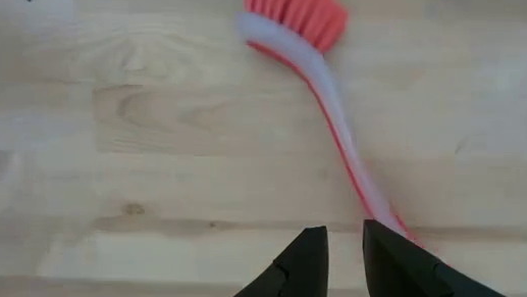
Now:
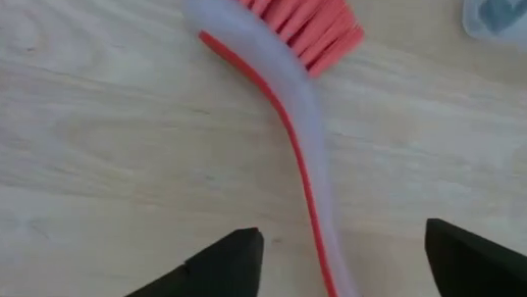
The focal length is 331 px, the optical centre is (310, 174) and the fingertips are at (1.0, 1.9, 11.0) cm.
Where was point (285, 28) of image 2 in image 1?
[295, 24]
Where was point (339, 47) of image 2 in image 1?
[333, 27]
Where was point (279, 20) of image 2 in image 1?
[289, 21]
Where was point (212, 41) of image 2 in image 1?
[255, 45]
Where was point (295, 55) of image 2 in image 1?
[305, 41]
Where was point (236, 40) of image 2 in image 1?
[268, 41]
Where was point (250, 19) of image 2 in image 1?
[273, 25]
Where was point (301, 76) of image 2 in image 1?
[312, 54]
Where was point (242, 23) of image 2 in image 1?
[269, 29]
